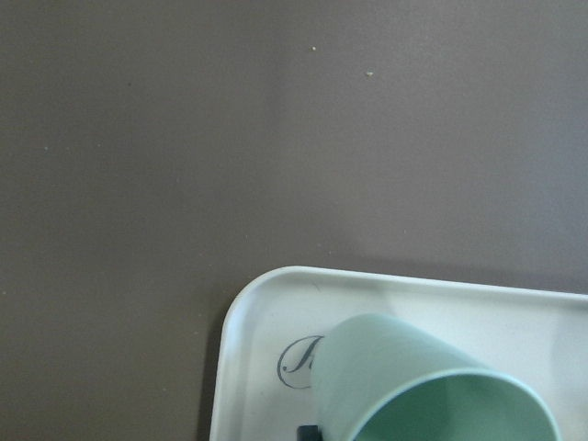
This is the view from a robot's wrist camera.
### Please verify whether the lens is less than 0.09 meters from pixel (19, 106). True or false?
False

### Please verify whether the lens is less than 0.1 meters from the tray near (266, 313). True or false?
False

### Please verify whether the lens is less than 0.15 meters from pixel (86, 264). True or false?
False

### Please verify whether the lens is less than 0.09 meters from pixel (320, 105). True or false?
False

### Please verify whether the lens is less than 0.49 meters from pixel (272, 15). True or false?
True

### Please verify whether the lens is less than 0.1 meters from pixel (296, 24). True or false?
False

